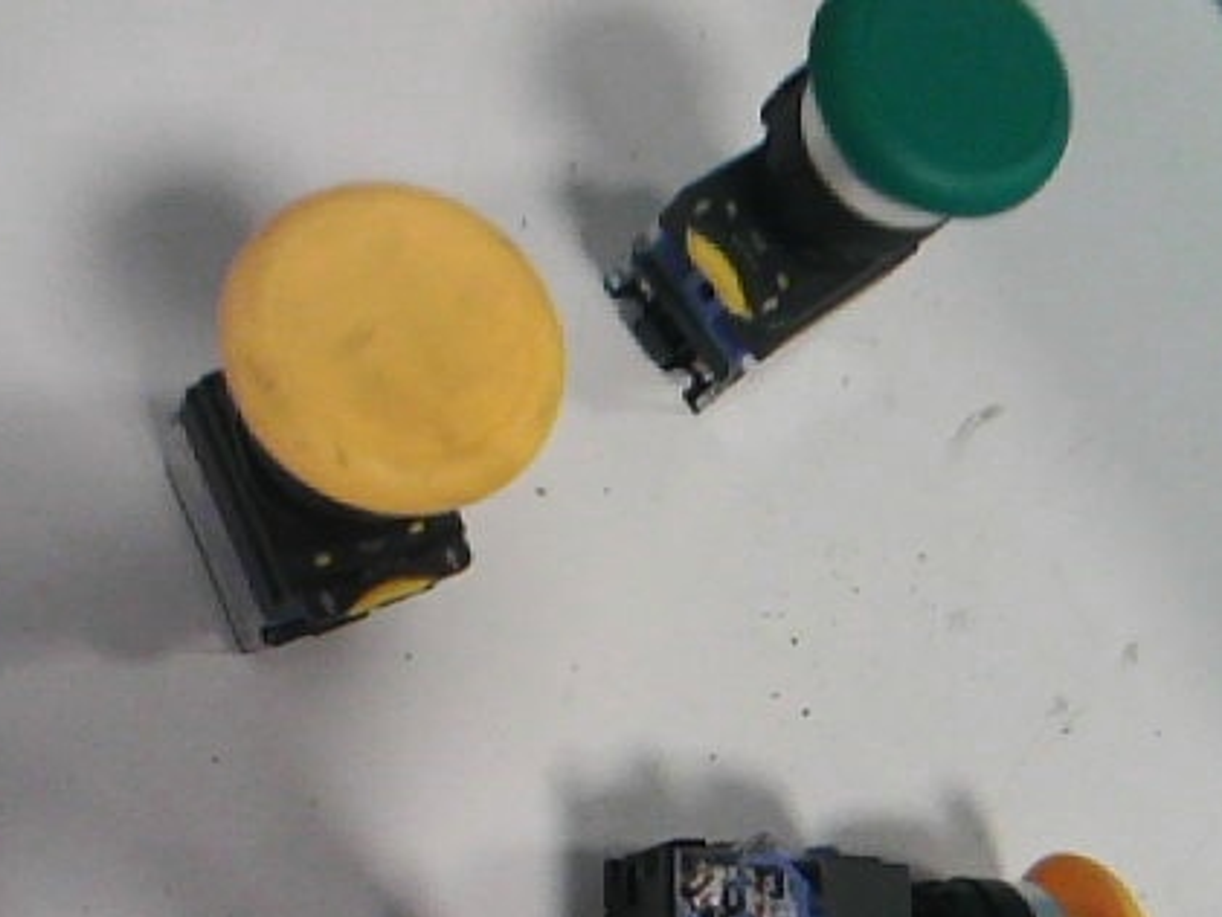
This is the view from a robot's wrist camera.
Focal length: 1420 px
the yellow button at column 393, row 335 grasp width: 37 mm.
